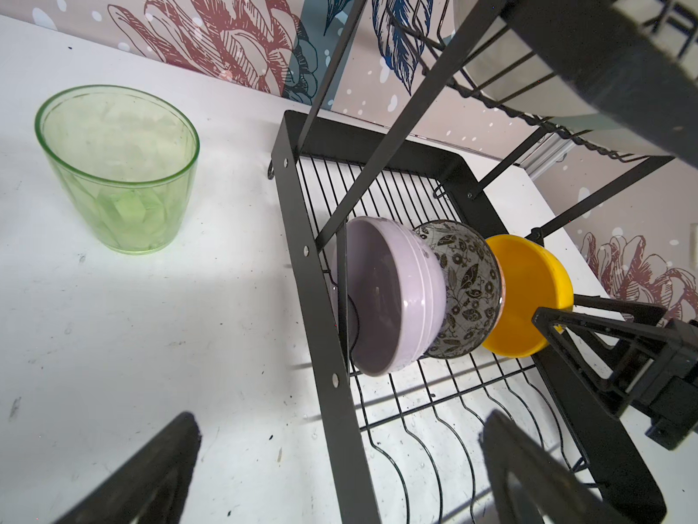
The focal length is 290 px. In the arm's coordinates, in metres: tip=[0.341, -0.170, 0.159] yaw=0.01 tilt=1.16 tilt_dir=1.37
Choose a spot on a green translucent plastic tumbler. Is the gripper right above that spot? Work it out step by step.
Green translucent plastic tumbler: at (118, 140)
Going straight down, the gripper lands at: (245, 462)
Error right in the picture ≈ -0.138 m
Error up in the picture ≈ 0.183 m
Picture right, in the arm's axes = (cos(yaw), sin(yaw)) = (cos(0.01), sin(0.01)) = (1.000, 0.010)
Picture up, in the arm's axes = (-sin(yaw), cos(yaw)) = (-0.010, 1.000)
Move = error right × picture right + error up × picture up = -0.138 × (1.000, 0.010) + 0.183 × (-0.010, 1.000) = (-0.140, 0.182) m
Target = tip + move = (0.341, -0.170) + (-0.140, 0.182) = (0.201, 0.012) m
Distance to move = √((-0.140)² + 0.182²) = 0.230 m
Lined up (within 0.02 m)? 0.230 ≥ 0.02, so no
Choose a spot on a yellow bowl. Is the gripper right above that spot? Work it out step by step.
Yellow bowl: at (536, 277)
Going straight down, the gripper lands at: (245, 462)
Error right in the picture ≈ 0.224 m
Error up in the picture ≈ 0.132 m
Picture right, in the arm's axes = (cos(yaw), sin(yaw)) = (cos(0.01), sin(0.01)) = (1.000, 0.010)
Picture up, in the arm's axes = (-sin(yaw), cos(yaw)) = (-0.010, 1.000)
Move = error right × picture right + error up × picture up = 0.224 × (1.000, 0.010) + 0.132 × (-0.010, 1.000) = (0.223, 0.134) m
Target = tip + move = (0.341, -0.170) + (0.223, 0.134) = (0.564, -0.036) m
Distance to move = √(0.223² + 0.134²) = 0.260 m
Lined up (within 0.02 m)? 0.260 ≥ 0.02, so no
